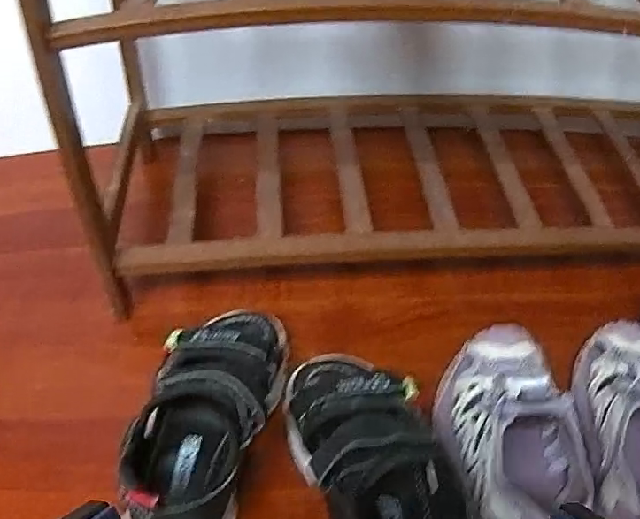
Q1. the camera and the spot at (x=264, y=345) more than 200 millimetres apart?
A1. yes

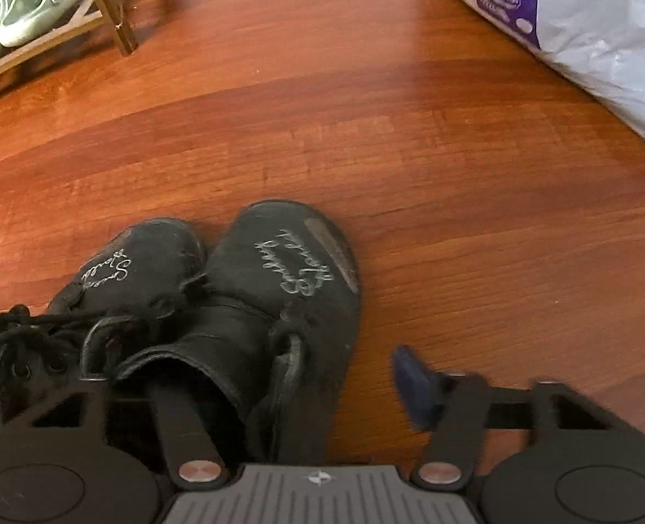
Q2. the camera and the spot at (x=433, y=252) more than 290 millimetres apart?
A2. no

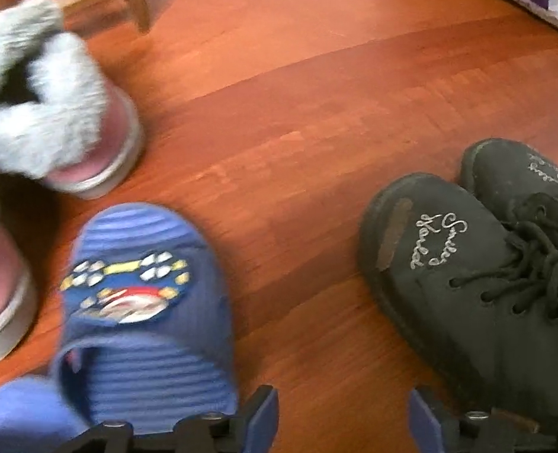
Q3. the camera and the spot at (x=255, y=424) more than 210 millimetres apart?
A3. no

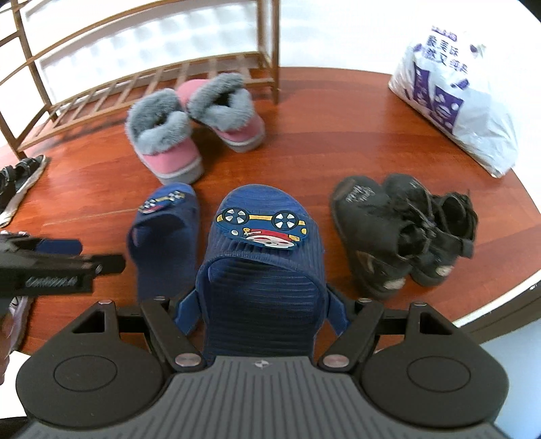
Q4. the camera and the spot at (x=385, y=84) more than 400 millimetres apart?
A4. yes

